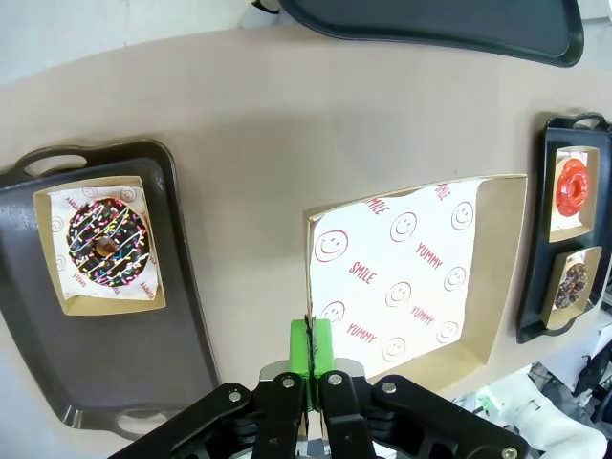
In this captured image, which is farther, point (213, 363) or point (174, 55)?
point (213, 363)

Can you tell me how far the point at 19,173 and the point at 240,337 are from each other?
0.335 meters

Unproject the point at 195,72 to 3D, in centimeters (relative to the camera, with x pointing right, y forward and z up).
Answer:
(-11.3, 31.7, 16.6)

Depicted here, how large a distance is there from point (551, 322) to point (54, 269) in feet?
2.507

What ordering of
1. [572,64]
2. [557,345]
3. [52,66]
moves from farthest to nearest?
[557,345]
[572,64]
[52,66]

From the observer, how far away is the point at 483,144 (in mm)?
404

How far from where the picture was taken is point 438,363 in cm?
19.9

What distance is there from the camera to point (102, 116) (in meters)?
0.309

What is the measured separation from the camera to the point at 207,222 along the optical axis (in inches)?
14.46

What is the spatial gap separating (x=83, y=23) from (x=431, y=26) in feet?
1.316

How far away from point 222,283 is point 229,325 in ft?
0.193

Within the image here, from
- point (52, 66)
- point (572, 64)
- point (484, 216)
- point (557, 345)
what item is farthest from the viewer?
point (557, 345)

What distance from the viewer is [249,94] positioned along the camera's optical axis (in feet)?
1.099

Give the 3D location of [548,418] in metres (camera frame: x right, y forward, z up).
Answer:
(0.578, 0.593, -0.439)

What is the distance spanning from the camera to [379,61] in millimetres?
349

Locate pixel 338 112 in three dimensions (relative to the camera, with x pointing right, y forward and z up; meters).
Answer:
(0.036, 0.359, 0.132)

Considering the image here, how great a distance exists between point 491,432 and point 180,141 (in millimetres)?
352

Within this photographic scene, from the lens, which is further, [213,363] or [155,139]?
[213,363]

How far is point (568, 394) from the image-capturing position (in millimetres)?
1595

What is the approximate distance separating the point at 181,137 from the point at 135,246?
121mm

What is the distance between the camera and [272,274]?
1.315 feet

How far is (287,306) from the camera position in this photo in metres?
0.418

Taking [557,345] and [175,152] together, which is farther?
[557,345]
